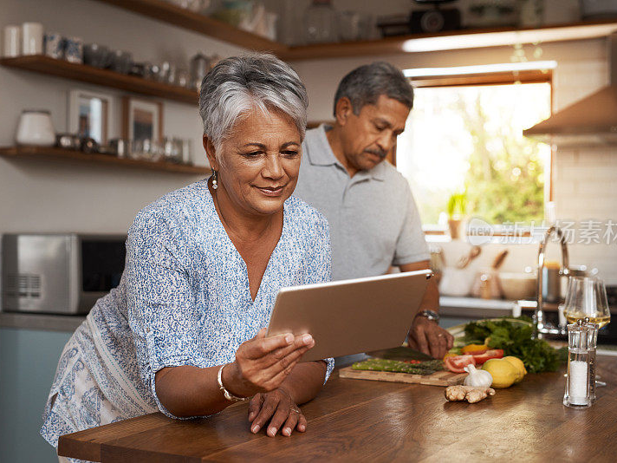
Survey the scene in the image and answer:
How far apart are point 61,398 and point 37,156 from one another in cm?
192

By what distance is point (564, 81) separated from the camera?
4826 millimetres

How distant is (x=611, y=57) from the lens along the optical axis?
4582 millimetres

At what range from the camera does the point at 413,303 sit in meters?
1.65

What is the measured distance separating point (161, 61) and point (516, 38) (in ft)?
6.82

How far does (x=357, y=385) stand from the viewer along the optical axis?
6.39 feet

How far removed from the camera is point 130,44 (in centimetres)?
417

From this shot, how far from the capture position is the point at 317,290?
4.41 feet

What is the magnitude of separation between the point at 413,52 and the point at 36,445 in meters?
3.27

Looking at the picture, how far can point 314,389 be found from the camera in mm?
1722

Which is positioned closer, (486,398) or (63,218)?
(486,398)

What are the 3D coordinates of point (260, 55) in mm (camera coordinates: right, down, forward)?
(-101, -370, 1667)

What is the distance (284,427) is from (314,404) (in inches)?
10.6

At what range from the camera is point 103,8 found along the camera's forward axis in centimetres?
399

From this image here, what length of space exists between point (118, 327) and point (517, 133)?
3.88 metres

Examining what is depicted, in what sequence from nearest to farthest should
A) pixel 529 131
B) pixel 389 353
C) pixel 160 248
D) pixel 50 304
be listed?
pixel 160 248, pixel 389 353, pixel 50 304, pixel 529 131

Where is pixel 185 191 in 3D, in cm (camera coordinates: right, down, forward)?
(-26, -9, 169)

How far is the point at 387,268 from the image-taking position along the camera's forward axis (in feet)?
9.25

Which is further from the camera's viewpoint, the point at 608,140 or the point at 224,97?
the point at 608,140

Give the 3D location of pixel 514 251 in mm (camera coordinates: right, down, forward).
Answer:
(1304, 129, 5023)

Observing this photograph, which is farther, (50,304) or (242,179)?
(50,304)

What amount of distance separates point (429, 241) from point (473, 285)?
576 millimetres

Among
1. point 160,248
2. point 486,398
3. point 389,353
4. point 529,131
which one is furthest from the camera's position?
point 529,131
